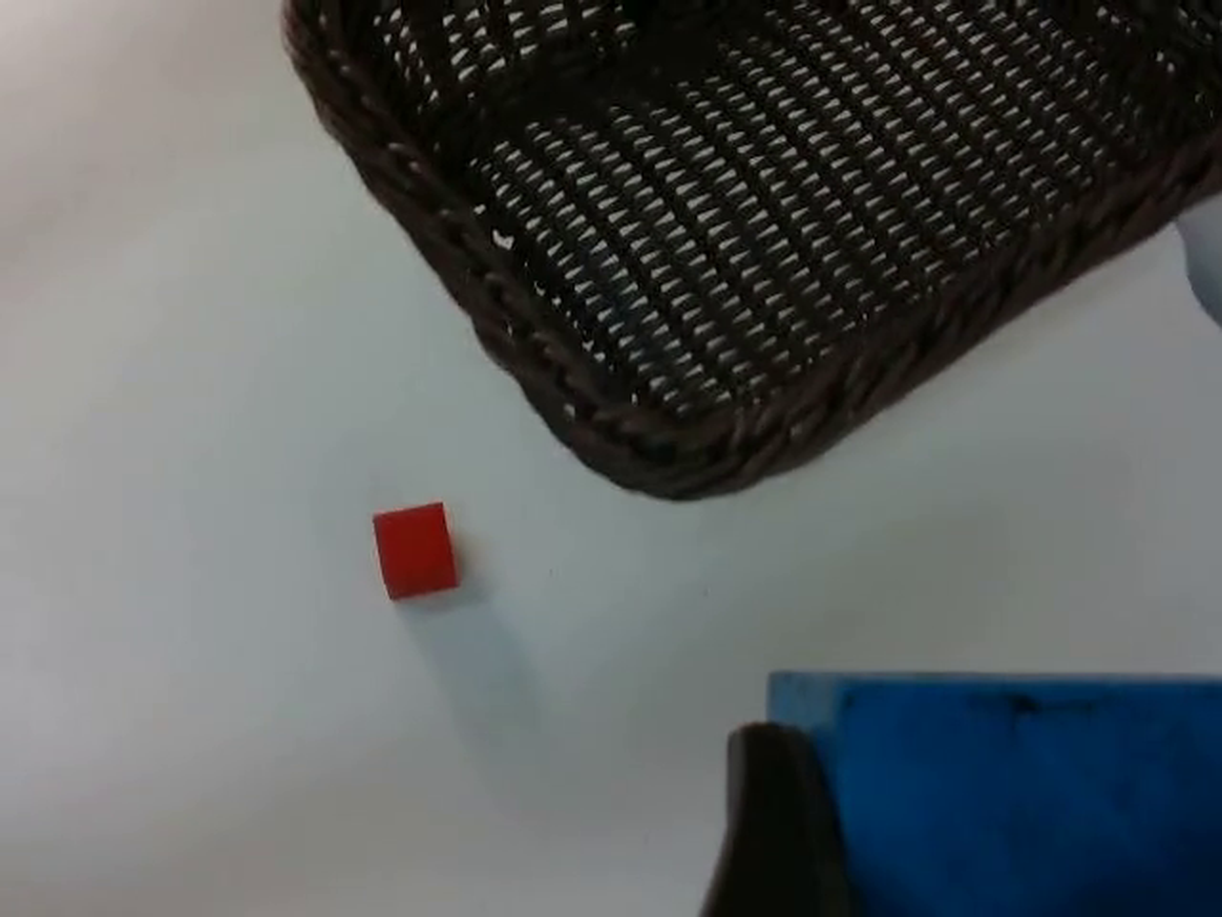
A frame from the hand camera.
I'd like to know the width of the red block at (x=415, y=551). about 30 millimetres
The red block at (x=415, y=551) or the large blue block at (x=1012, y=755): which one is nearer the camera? the large blue block
